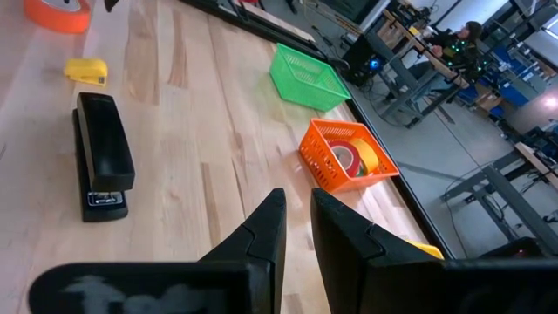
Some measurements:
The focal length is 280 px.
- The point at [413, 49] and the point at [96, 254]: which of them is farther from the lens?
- The point at [413, 49].
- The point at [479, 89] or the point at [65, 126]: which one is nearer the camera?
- The point at [65, 126].
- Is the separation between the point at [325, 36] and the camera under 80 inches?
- No.
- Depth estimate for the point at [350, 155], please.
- 16.9 inches.
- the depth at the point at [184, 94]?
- 15.4 inches.
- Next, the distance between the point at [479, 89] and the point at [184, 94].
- 227.9 inches.
